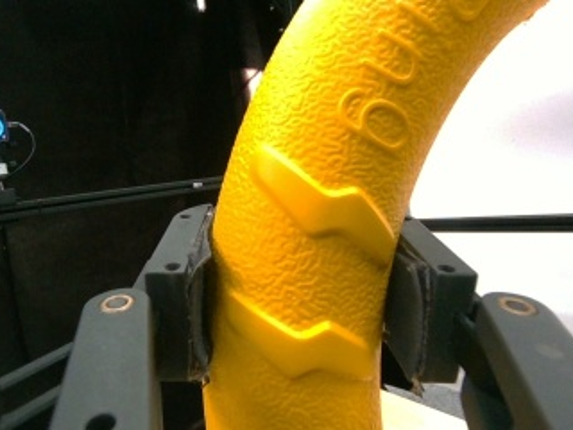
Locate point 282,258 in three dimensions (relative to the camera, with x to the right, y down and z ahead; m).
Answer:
(-0.001, 0.008, 0.074)

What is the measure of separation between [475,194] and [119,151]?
1.348 m

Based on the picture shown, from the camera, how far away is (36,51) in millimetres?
971

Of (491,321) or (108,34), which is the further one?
(108,34)

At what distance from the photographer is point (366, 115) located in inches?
2.75

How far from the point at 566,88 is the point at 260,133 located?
163.5cm

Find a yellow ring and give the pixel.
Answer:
(308,269)

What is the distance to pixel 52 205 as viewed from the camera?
933 mm

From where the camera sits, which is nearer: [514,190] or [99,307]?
[99,307]

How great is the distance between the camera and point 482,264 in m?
1.653

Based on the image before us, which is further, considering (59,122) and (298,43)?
(59,122)

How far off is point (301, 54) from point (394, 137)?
2.3cm

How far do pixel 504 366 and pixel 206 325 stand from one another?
5.4 cm

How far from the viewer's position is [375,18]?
68 mm

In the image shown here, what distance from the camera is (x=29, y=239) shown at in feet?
3.197

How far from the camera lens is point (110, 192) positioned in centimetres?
101.7

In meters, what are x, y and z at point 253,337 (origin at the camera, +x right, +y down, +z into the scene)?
(-0.007, 0.024, 0.076)

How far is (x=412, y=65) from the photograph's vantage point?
0.070 meters
